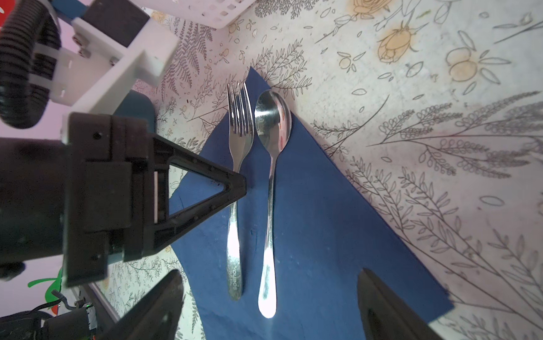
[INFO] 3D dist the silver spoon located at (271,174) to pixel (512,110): 0.137 metres
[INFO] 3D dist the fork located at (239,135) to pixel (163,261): 0.193 metres
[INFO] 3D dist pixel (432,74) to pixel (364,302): 0.115 metres
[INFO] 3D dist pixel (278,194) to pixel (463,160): 0.111 metres
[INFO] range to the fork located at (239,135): 0.194 metres
